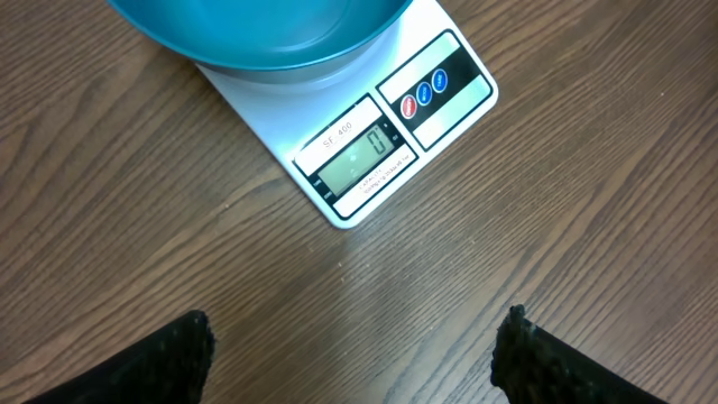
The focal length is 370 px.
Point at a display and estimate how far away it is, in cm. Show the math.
Position in the image: (373, 146)
Opposite edges: (326, 186), (386, 134)
Size in the image = √((386 − 326)² + (186 − 134)²) = 79 px
True size ≈ 5.2 cm
Distance from the camera = focal length × true size ÷ size in the image = 370 × 5.2 ÷ 79 = 24.4 cm
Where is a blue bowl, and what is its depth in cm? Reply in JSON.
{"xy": [236, 34], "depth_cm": 21.3}
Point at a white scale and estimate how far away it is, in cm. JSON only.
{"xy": [355, 125], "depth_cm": 23.9}
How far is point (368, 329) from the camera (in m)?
0.255
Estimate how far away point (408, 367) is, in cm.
25.8
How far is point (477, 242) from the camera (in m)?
0.266
